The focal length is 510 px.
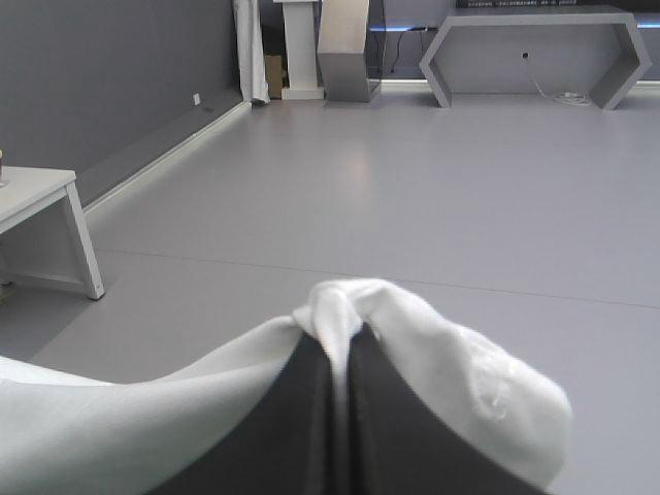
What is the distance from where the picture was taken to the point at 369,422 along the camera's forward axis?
7.7cm

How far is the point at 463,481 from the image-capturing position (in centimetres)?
6.1

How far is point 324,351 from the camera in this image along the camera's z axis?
0.10m

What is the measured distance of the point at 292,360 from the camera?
9.7 centimetres

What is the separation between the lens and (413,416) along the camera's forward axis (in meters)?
0.08

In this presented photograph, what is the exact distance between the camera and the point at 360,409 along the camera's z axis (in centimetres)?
8.3

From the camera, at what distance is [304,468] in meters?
0.07
